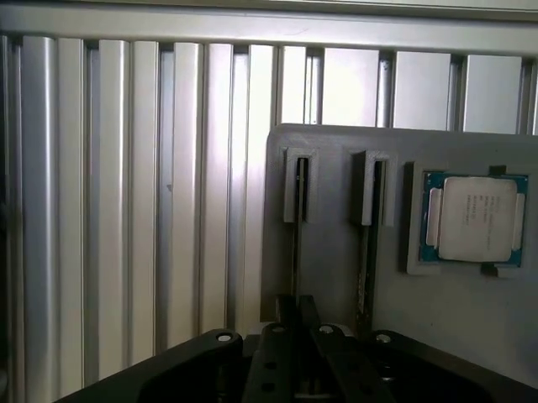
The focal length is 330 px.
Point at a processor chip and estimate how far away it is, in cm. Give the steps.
Position in the image: (473, 213)
Edge pixels: (423, 215), (522, 220)
Apparent span = √((522 − 423)² + (220 − 215)²) = 99 px
True span ≈ 5.1 cm
Depth = focal length × true span / apparent span = 330 × 5.1 / 99 = 17.0 cm
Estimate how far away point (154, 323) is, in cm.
18.5
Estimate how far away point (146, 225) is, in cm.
18.3
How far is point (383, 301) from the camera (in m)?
0.177
